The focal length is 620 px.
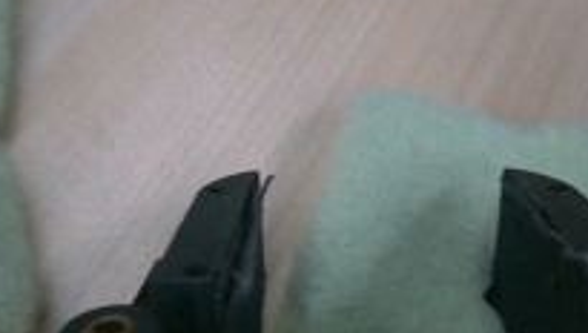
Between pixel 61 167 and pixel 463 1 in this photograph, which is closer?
pixel 61 167

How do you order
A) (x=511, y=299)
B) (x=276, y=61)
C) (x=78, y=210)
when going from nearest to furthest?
(x=511, y=299)
(x=78, y=210)
(x=276, y=61)

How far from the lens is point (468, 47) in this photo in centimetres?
14.8

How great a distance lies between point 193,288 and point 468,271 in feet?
0.148

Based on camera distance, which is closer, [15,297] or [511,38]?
[15,297]

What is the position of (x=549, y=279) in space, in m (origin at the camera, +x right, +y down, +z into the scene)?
(0.031, 0.014, 0.074)

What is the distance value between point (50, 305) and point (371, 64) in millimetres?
82

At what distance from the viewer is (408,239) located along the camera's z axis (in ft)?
0.338

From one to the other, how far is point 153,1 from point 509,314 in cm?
9.9

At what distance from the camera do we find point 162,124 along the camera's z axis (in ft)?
0.417

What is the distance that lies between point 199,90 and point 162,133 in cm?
1.3

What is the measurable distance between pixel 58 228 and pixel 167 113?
3.1cm

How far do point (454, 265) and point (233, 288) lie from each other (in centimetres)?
3.8

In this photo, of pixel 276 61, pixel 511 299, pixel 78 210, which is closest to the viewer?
pixel 511 299

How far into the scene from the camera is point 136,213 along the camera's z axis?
11.9 cm

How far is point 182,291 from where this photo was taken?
0.068 meters

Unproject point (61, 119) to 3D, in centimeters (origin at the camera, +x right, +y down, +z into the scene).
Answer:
(-4.5, -0.9, 12.4)

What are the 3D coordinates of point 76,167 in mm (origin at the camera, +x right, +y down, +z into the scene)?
(-41, 0, 121)

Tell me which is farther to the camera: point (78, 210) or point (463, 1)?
point (463, 1)

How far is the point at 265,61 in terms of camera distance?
13.7 centimetres

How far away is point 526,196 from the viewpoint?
84 millimetres

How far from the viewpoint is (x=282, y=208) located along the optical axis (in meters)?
0.124

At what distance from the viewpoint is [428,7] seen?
0.151 m
